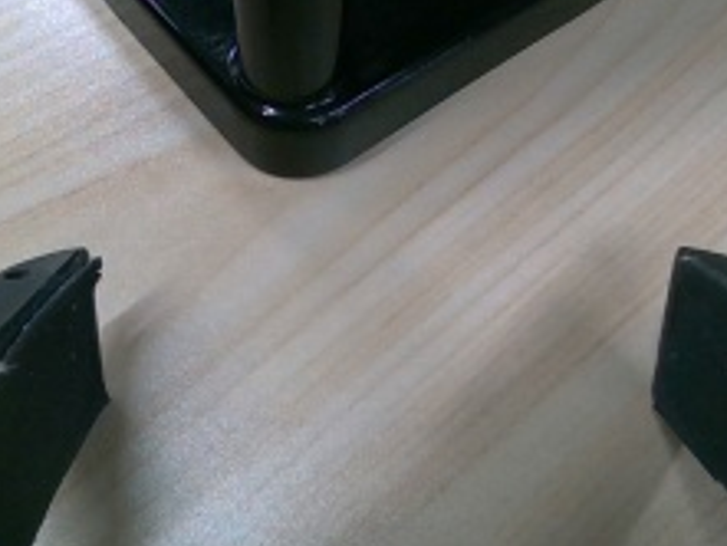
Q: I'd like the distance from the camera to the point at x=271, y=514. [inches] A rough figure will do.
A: 4 in
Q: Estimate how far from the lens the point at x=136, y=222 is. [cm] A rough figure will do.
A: 11 cm
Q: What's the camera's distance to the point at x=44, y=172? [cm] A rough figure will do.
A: 12 cm
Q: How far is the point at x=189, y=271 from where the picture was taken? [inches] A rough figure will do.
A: 4 in
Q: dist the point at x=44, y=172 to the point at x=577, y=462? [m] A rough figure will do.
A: 0.09 m
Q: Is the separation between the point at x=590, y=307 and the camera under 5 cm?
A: No
